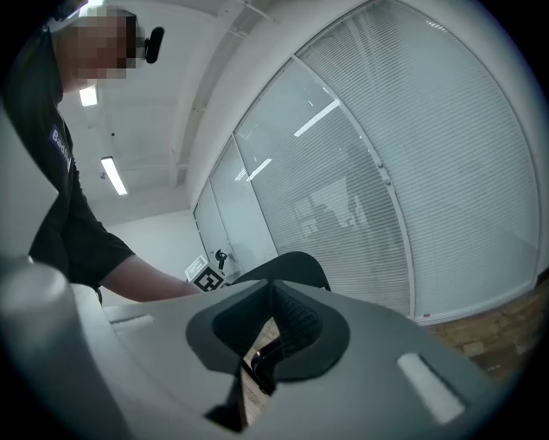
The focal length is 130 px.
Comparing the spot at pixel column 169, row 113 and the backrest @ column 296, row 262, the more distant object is the spot at pixel column 169, row 113.
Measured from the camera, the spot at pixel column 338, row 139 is 0.795 m away.
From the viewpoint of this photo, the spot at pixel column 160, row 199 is 2.885 m away.
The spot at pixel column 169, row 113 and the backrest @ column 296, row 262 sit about 3.013 m from each other.
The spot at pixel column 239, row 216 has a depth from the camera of 1.868 m.
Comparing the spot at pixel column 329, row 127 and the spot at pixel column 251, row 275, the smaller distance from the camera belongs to the spot at pixel column 251, row 275.
